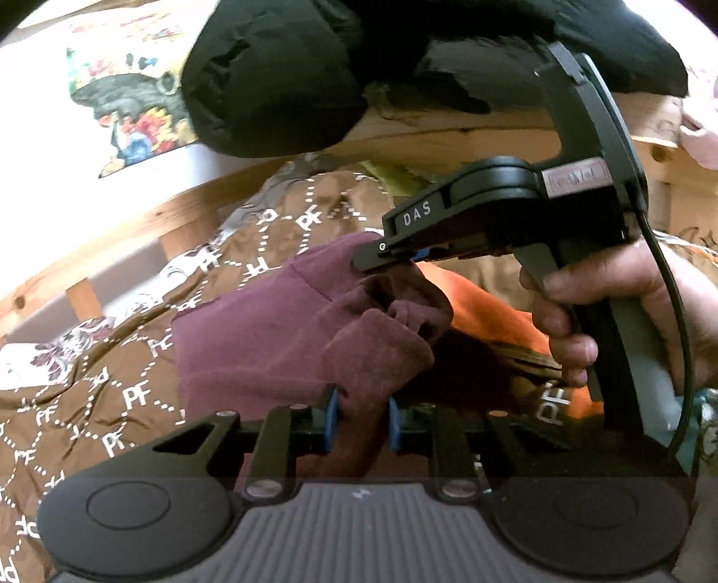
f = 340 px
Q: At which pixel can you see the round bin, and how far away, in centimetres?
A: I can't tell, because I don't see any round bin.
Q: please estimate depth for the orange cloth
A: The depth of the orange cloth is 27.8cm.
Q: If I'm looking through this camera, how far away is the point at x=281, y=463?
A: Judging by eye, the point at x=281, y=463 is 7.0cm from the camera.
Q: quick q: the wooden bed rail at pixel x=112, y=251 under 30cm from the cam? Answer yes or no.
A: No.
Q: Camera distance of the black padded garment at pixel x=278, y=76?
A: The photo places the black padded garment at pixel x=278, y=76 at a depth of 30.2cm.
